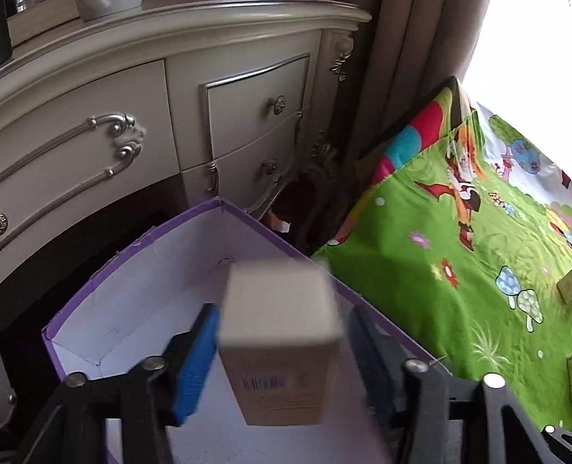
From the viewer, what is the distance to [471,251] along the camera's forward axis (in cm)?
29.6

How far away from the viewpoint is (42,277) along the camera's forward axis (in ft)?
0.814

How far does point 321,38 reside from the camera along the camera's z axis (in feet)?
1.228

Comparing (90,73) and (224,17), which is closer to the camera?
(90,73)

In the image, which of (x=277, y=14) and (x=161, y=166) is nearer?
(x=277, y=14)

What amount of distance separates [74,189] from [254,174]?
26.9 centimetres

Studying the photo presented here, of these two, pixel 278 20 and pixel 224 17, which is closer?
pixel 224 17

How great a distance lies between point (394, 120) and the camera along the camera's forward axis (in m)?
0.493

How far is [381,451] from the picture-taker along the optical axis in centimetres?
22.1

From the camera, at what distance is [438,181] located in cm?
33.7

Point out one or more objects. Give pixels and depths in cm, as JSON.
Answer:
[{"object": "blurred beige box", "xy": [280, 344], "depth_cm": 8.8}, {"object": "purple bin", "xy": [77, 321], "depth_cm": 20.8}]

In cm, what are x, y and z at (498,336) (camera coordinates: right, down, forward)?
(23.0, 11.2, 22.4)

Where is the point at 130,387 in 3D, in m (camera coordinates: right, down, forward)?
(-0.044, 0.044, 0.061)

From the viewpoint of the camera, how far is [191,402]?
6.9 centimetres

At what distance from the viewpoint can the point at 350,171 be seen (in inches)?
24.24

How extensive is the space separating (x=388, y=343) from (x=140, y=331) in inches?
12.19

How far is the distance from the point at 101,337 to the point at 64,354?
6.2 cm

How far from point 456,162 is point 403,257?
0.261 metres
